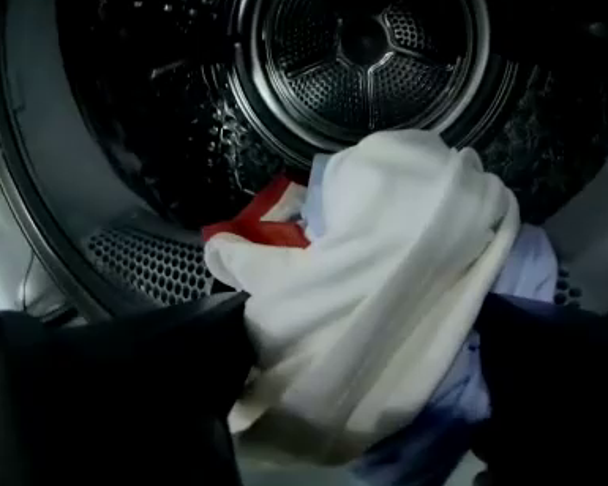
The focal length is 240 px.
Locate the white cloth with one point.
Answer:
[376, 259]

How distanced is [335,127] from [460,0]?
1.131ft

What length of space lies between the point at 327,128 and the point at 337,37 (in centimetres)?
19.0

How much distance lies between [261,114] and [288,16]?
20.7 centimetres

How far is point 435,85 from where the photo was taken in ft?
1.08

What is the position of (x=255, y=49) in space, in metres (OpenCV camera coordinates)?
(-0.120, -0.368, 0.383)

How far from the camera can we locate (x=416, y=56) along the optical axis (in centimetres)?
31.9

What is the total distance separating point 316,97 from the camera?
0.42m

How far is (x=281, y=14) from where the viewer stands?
13.40 inches

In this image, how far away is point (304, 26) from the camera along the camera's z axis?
0.35 meters

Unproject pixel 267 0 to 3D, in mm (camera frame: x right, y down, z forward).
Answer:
(-103, -441, 316)

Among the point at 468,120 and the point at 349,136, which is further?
the point at 349,136

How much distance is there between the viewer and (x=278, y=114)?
17.32 inches

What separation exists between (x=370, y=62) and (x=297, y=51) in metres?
0.15

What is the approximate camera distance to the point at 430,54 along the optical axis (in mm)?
304

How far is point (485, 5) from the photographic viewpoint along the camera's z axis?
18.4cm

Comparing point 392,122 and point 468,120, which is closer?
point 468,120
